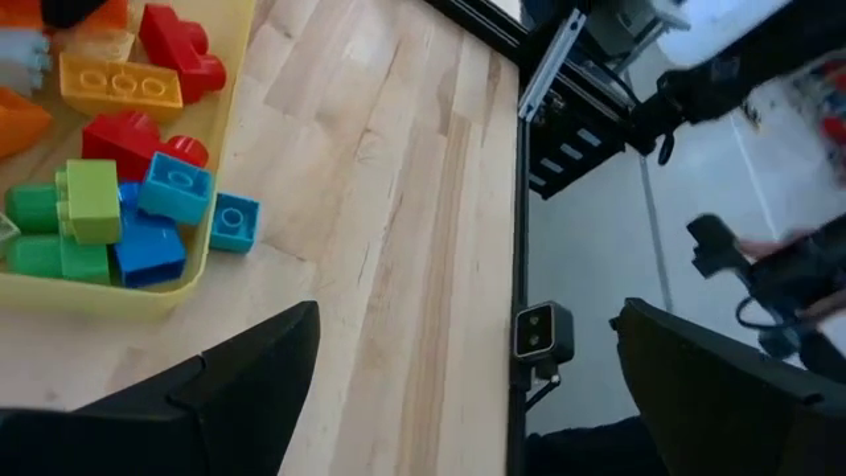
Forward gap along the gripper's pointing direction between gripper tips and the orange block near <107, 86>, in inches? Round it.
8 in
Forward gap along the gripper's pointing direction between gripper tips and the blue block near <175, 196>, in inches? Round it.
5 in
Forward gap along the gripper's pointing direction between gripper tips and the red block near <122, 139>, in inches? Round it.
6 in
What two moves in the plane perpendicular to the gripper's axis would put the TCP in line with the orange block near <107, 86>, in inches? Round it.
Left: 9 in; up: 2 in
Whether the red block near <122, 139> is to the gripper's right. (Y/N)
N
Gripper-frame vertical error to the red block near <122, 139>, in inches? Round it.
Up: 1 in
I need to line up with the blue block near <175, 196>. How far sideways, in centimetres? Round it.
Left: 15 cm
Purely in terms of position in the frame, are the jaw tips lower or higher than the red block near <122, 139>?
Lower
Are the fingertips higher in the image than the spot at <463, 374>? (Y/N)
Y
